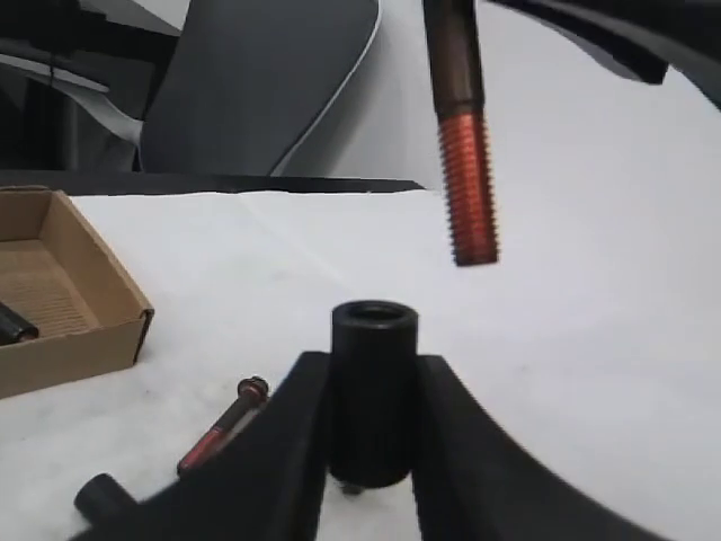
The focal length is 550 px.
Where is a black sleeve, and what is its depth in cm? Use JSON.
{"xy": [374, 338], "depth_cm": 10.4}
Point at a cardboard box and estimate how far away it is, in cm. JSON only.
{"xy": [85, 343], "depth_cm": 29.6}
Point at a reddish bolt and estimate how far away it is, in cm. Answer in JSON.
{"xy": [464, 169], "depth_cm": 10.5}
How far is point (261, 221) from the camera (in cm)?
56.5
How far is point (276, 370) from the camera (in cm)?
37.2
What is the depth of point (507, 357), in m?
0.488
